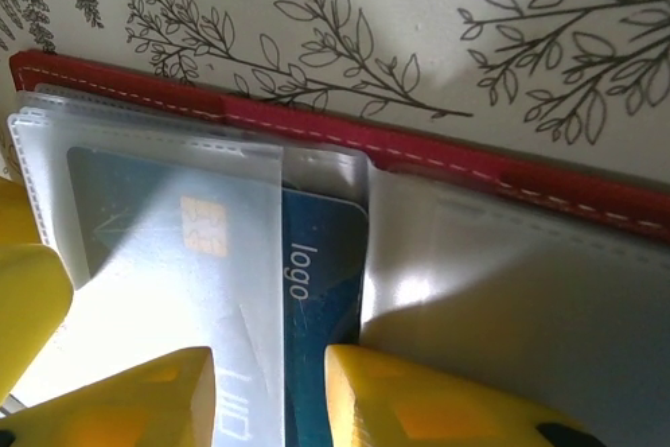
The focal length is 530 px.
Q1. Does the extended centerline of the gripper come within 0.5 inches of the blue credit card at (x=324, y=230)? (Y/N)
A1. N

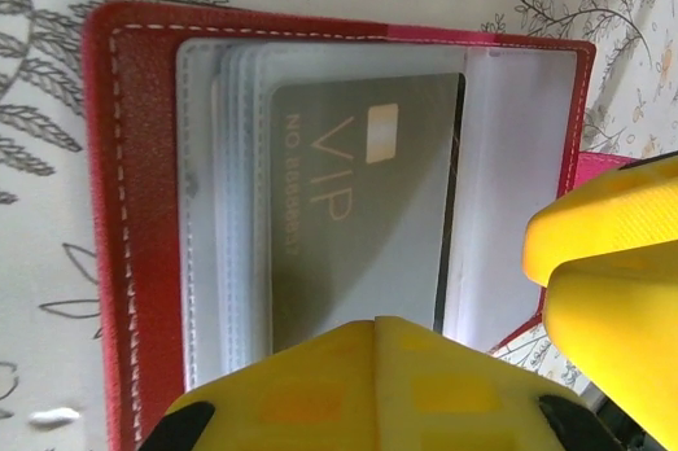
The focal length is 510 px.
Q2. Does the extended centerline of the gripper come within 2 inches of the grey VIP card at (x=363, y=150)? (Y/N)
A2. Y

